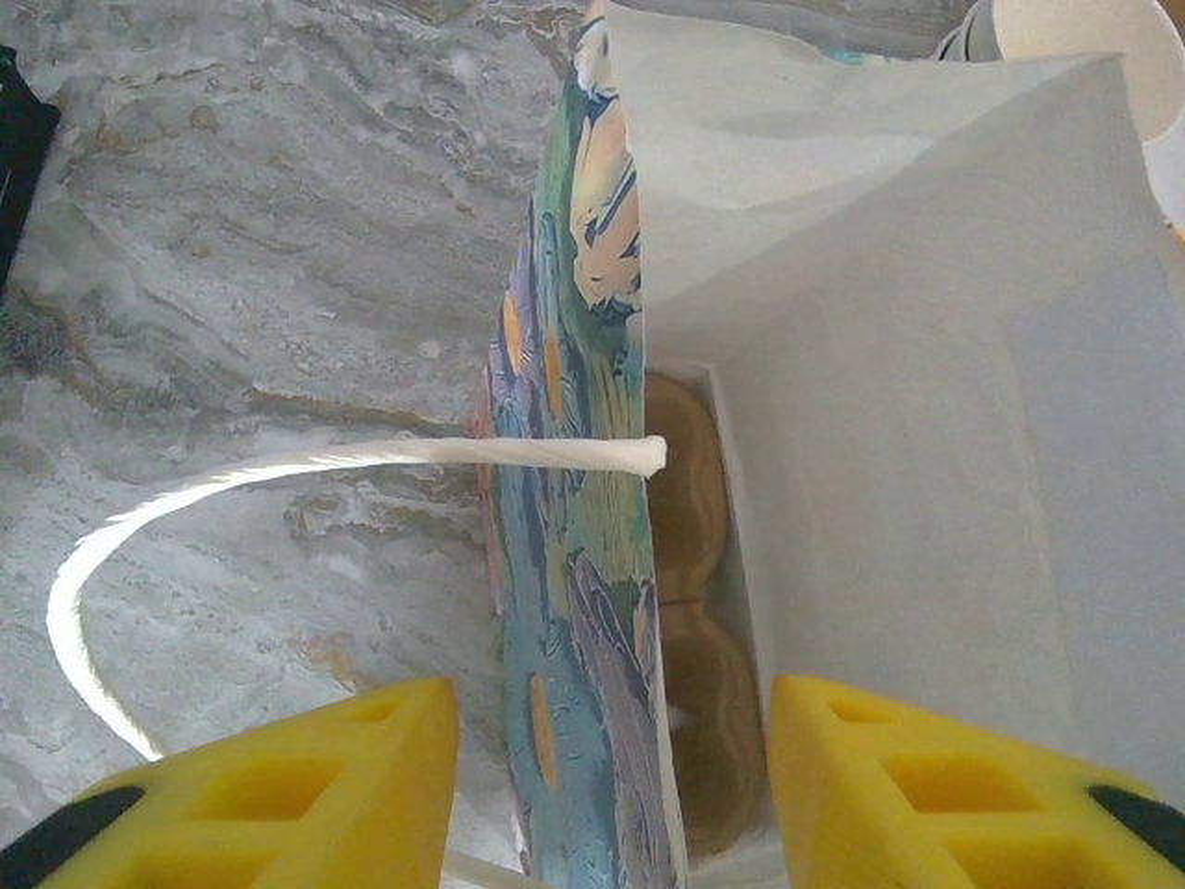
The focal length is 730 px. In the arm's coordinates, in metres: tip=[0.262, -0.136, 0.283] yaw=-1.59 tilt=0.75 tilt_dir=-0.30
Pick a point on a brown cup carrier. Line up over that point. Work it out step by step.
Brown cup carrier: at (706, 686)
Spot straight below the gripper: (474, 664)
Offset right in the image: about 0.104 m
Offset up in the image: about -0.010 m
Image right, in the arm's axes = (cos(yaw), sin(yaw)) = (cos(-1.59), sin(-1.59)) = (-0.019, -1.000)
Image up, in the arm's axes = (-sin(yaw), cos(yaw)) = (1.000, -0.019)
Move = offset right * image right + offset up * image up = 0.104 * (-0.019, -1.000) + (-0.010) * (1.000, -0.019) = (-0.012, -0.104) m
Goal = tip + move = (0.262, -0.136) + (-0.012, -0.104) = (0.250, -0.240) m
Length of the move = sqrt((-0.012)^2 + (-0.104)^2) = 0.105 m
Lined up to begin with (within 0.02 m)? 0.105 >= 0.02, so no
